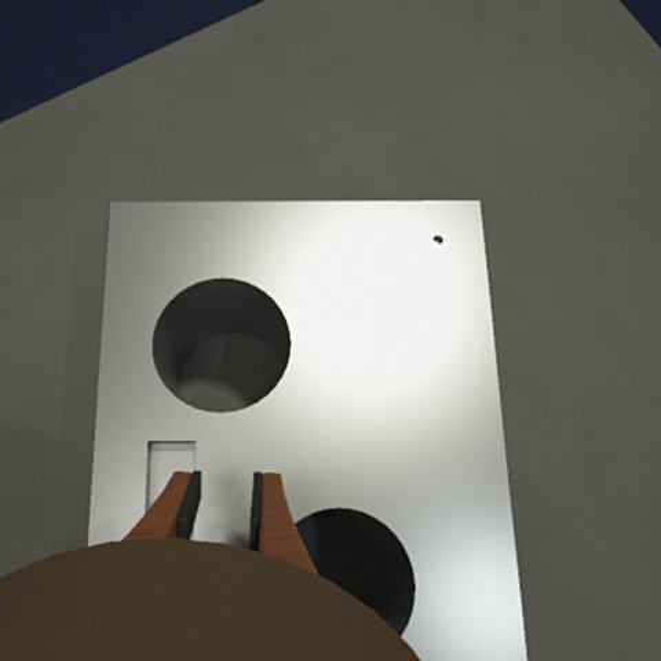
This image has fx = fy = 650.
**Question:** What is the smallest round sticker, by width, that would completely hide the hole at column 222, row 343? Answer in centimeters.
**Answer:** 5 centimeters

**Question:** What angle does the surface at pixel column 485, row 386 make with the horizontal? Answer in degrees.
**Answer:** 0°

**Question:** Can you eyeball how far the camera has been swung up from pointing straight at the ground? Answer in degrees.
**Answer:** 16°

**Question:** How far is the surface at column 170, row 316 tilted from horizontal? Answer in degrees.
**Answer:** 90°

